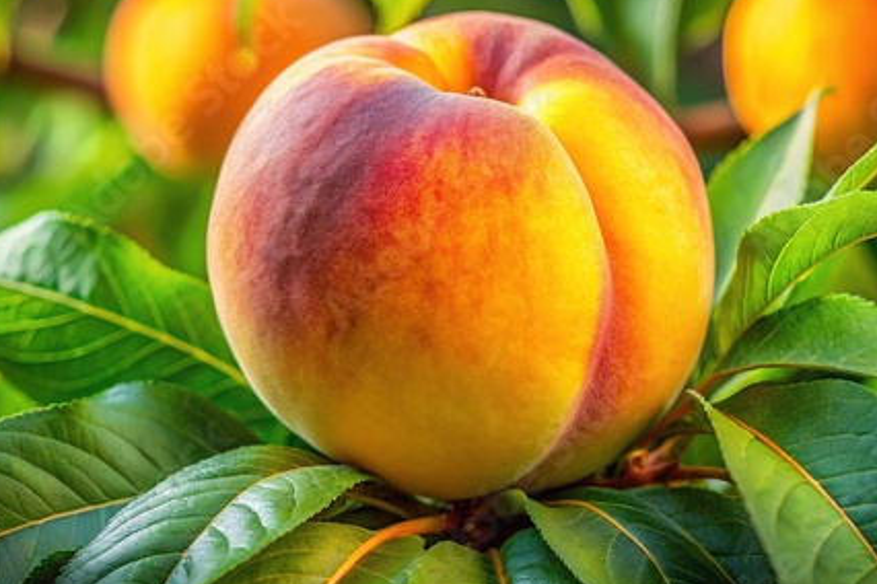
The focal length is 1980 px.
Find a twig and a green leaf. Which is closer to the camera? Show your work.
Twig: at (711, 126), depth ≈ 47.2 cm
Green leaf: at (758, 184), depth ≈ 34.7 cm
Depths: 34.7 < 47.2
Closer: green leaf
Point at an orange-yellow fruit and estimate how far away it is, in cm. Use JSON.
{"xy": [464, 256], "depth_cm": 29.2}
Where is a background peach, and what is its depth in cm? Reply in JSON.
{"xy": [208, 52], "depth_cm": 49.8}
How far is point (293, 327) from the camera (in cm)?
29.9
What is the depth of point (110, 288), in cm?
34.2
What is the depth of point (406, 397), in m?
0.296
